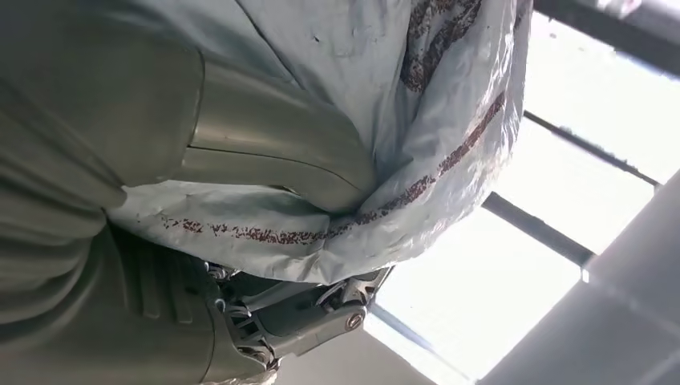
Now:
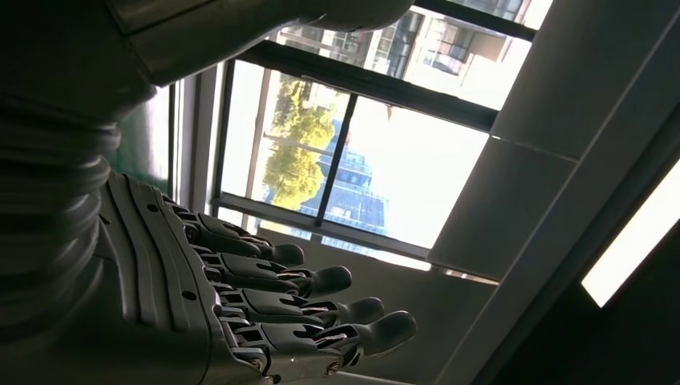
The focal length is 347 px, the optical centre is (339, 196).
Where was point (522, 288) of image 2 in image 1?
out of view
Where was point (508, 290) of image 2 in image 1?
out of view
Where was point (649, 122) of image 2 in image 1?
out of view
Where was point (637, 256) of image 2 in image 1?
out of view
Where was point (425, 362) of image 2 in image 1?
out of view
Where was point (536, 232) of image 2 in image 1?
out of view
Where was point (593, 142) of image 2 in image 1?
out of view
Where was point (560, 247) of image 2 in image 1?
out of view
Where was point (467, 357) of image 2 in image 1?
out of view
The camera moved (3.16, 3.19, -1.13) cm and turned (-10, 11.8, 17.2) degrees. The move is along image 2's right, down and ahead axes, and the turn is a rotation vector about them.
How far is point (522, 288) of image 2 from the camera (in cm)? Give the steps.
Match in image 1: out of view, so can't triangulate
Estimated depth ≈ 270.5 cm
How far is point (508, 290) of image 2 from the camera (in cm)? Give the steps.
Match in image 1: out of view, so can't triangulate
Estimated depth ≈ 273.0 cm
